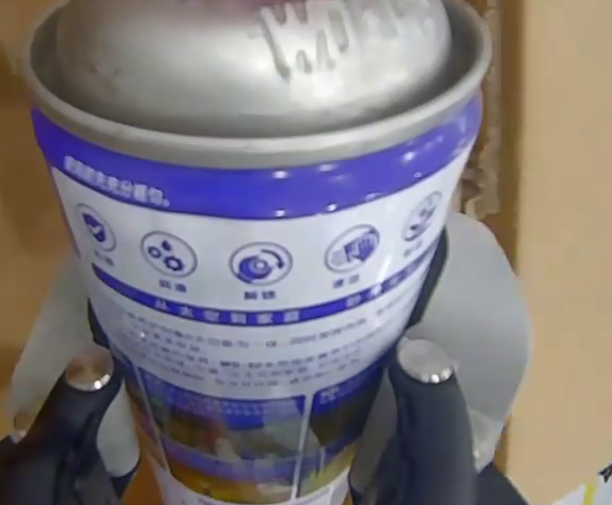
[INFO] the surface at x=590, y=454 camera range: 24cm
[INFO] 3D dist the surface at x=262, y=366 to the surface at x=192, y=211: 3cm
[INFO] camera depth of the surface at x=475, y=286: 10cm
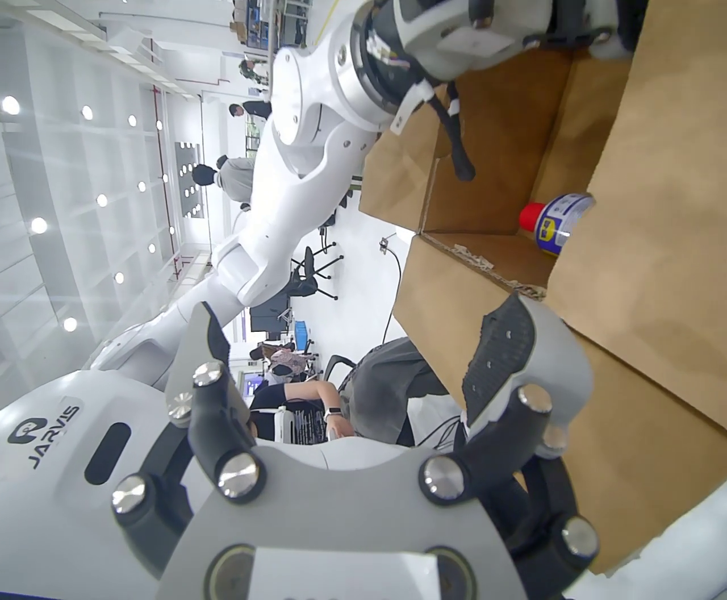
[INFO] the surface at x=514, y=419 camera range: 7cm
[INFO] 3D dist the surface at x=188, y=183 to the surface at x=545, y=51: 674cm
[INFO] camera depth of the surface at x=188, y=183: 556cm
